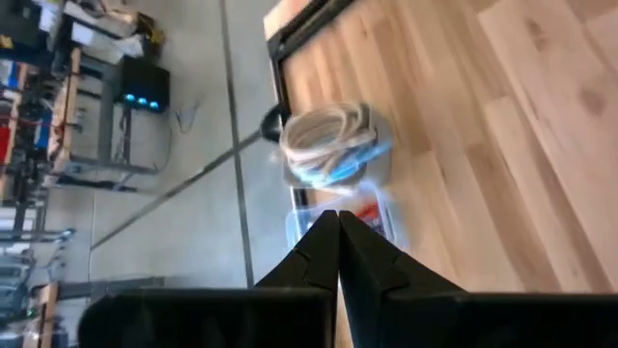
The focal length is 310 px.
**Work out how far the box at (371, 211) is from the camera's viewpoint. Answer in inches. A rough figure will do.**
Its depth is about 21 inches.

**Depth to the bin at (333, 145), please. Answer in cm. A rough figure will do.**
About 47 centimetres from the camera.

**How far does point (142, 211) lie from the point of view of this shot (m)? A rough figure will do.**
Around 3.42 metres.

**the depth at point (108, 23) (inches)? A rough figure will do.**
About 153 inches.

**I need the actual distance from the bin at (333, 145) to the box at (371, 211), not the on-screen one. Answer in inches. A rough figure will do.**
approx 6 inches

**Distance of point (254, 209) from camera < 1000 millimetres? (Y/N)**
N

